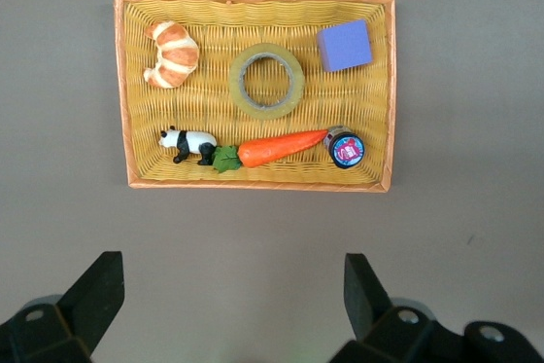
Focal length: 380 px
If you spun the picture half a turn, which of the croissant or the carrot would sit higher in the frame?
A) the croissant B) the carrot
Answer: B
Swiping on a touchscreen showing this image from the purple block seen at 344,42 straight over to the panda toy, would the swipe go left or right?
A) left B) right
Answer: A
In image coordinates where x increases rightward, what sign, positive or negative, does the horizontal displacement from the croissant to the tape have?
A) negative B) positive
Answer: B
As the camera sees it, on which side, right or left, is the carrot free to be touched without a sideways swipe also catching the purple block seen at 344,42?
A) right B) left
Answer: B
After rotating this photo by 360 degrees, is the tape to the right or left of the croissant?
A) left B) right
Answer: B
